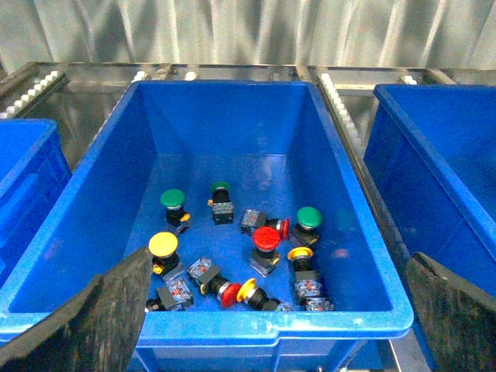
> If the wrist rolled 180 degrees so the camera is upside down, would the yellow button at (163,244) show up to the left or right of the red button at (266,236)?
right
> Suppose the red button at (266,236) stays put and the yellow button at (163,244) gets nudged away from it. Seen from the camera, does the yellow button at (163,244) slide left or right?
left
